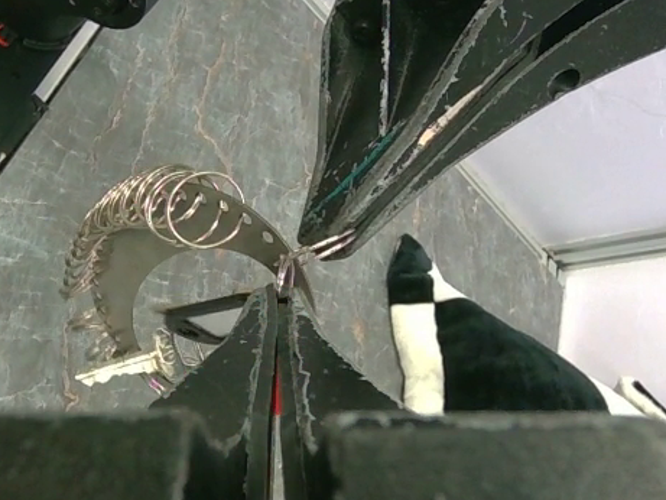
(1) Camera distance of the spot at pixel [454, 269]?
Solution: ~72.4 cm
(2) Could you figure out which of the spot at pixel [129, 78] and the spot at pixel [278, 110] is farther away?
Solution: the spot at pixel [278, 110]
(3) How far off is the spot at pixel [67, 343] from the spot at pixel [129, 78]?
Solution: ~19.9 cm
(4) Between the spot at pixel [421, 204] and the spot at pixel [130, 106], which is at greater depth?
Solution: the spot at pixel [421, 204]
